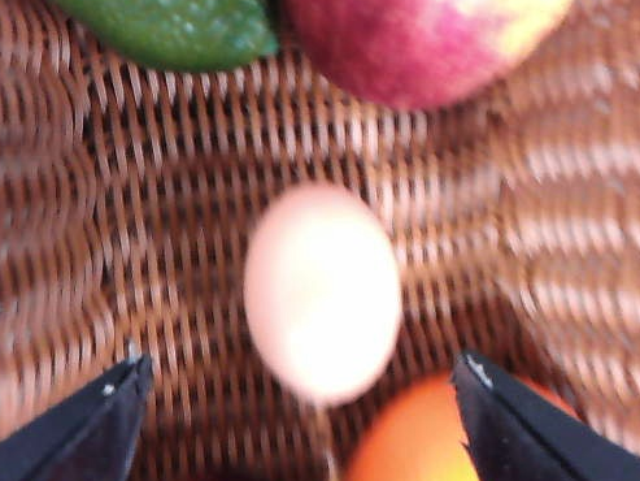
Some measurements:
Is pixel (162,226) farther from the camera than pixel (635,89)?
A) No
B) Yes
B)
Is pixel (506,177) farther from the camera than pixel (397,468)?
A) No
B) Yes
B)
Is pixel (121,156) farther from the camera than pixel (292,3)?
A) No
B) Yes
B)
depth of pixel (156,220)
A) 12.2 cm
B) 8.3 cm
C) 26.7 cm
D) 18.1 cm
D)
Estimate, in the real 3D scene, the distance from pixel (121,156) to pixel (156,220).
2.2 cm
